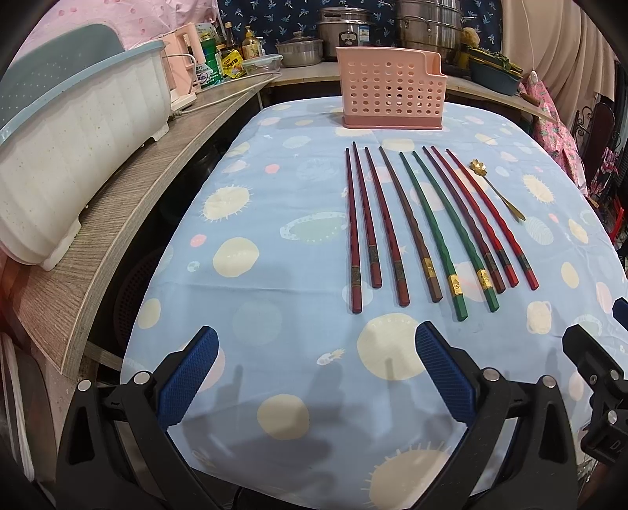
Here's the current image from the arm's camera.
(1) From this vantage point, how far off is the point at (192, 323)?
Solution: 185 millimetres
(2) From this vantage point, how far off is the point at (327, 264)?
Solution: 208 millimetres
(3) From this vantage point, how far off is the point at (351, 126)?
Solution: 368 millimetres
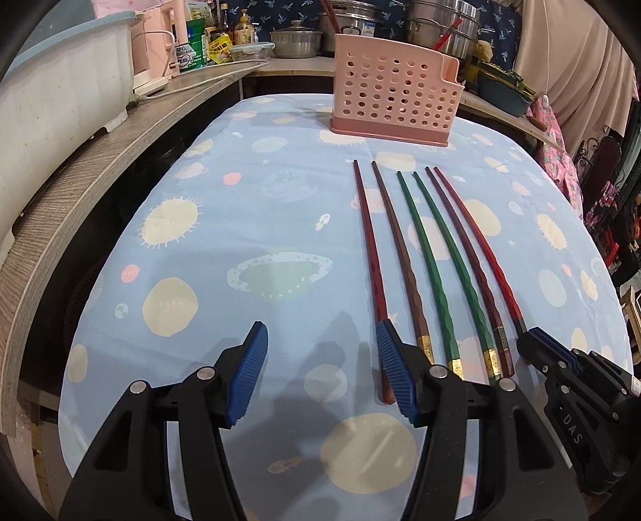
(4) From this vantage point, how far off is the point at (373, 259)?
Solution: 180 millimetres
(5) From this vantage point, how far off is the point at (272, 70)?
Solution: 489 millimetres
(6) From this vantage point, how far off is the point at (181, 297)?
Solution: 155 millimetres
